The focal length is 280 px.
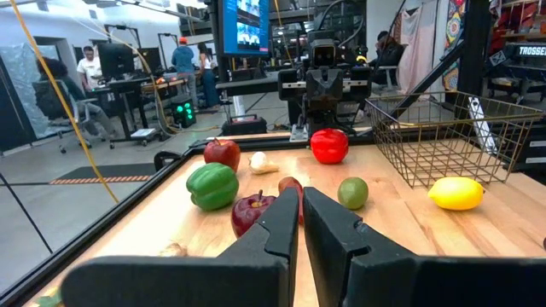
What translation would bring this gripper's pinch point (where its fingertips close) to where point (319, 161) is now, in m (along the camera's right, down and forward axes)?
(0.096, -0.006, 0.554)

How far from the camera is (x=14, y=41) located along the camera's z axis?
4.213 m

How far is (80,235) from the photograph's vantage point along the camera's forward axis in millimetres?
428

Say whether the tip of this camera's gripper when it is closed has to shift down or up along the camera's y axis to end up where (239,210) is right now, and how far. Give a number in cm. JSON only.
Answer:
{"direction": "down", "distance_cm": 4.7}

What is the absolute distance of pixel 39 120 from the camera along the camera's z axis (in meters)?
4.537

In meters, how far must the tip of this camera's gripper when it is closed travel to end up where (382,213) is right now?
0.352

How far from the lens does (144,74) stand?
4199 millimetres

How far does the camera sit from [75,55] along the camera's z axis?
15.749 ft

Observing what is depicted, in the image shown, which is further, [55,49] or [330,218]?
[55,49]

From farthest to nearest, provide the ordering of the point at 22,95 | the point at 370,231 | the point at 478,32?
the point at 22,95, the point at 478,32, the point at 370,231

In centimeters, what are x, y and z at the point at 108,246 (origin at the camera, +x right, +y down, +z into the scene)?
(-25.2, 13.6, 41.5)

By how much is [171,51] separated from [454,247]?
5.642m

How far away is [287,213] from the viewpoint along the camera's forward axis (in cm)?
8.1

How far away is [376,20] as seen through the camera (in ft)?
16.321

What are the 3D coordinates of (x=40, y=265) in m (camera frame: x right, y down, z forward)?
(-0.315, 0.147, 0.367)

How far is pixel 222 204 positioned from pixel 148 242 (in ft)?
0.443

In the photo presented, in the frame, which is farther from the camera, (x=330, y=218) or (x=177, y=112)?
(x=177, y=112)

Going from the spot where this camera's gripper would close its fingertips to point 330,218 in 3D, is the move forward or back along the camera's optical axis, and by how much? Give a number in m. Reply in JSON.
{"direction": "back", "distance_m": 0.032}

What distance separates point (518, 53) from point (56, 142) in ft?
22.182

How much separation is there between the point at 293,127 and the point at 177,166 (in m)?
0.358

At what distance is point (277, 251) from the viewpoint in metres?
0.061

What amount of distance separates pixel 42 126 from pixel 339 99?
18.695ft

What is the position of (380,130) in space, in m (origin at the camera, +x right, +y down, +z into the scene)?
(0.273, -0.065, 0.713)

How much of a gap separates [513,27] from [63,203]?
18.191ft

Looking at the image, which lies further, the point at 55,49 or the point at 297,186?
the point at 55,49

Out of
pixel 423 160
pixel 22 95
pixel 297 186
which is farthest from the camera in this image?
pixel 22 95

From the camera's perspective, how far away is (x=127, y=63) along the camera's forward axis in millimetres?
3909
